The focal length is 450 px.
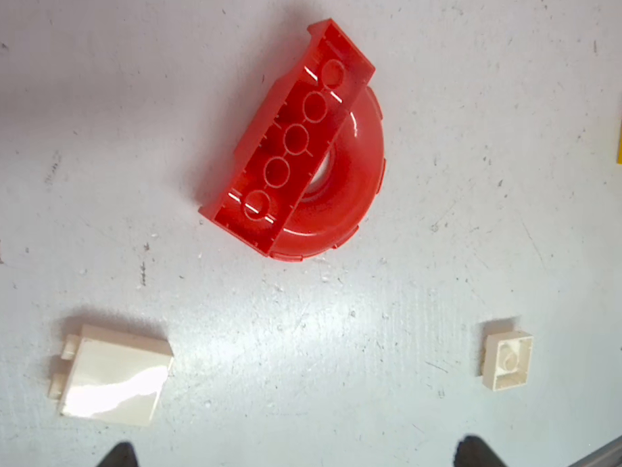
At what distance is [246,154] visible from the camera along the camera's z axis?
188 mm

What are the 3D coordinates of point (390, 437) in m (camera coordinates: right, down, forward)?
(0.046, 0.114, 0.279)

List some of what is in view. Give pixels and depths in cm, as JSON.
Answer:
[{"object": "arch", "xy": [297, 143], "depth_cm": 19.9}]

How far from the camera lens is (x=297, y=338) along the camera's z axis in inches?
9.37

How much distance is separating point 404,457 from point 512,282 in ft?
0.409

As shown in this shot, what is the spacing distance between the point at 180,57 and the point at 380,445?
9.00 inches

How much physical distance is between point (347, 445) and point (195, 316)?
120 mm

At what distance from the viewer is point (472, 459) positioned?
0.089 meters

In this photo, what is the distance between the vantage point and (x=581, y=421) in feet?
1.202

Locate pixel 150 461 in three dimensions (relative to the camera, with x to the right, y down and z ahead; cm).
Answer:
(-7.6, 10.0, 21.4)

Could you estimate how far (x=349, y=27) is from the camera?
0.221 m

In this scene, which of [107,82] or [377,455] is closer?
[107,82]

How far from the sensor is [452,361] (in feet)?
0.958

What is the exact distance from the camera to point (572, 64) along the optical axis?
0.970 feet

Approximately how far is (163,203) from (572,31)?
0.271 meters

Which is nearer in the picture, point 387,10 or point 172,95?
point 172,95

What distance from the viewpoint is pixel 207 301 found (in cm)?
21.3

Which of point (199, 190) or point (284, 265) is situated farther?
point (284, 265)
